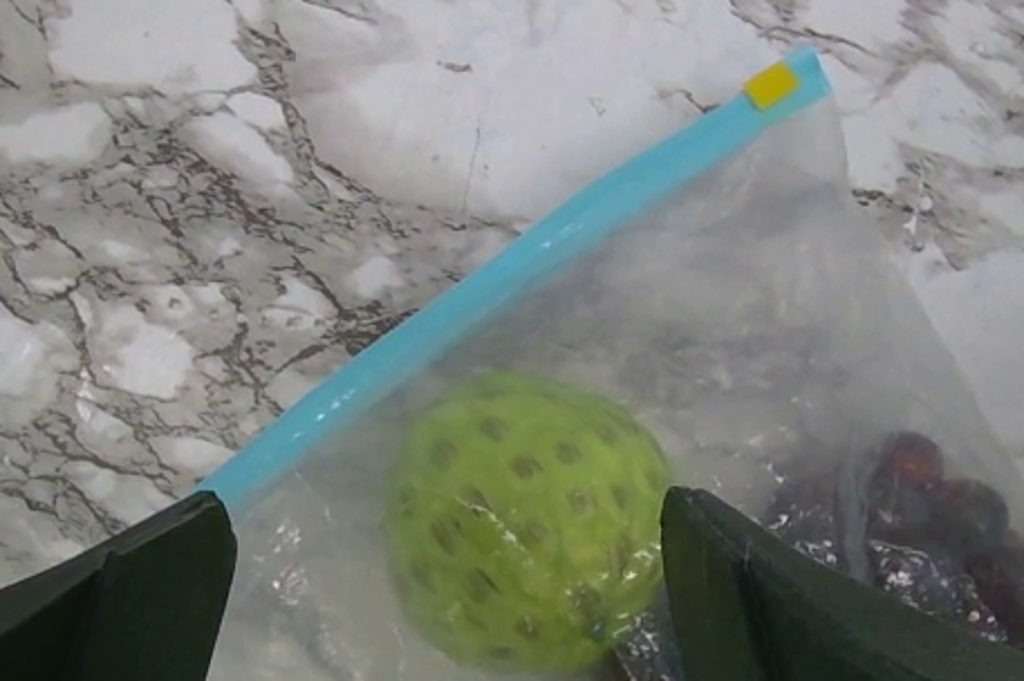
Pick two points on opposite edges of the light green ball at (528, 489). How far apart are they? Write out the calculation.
Physical size ≈ 6.8 cm
Edge pixels: (511, 669), (540, 379)
Apparent size = sqrt((540 - 511)^2 + (669 - 379)^2) = 291 px
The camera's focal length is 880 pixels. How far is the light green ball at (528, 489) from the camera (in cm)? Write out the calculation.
Distance from the camera = focal length * physical size / apparent size = 880 * 6.8 / 291 = 20.6 cm
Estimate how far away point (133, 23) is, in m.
0.260
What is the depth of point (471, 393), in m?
0.211
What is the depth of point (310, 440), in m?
0.218
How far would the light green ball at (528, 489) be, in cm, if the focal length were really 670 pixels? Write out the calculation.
Distance from the camera = focal length * physical size / apparent size = 670 * 6.8 / 291 = 15.7 cm
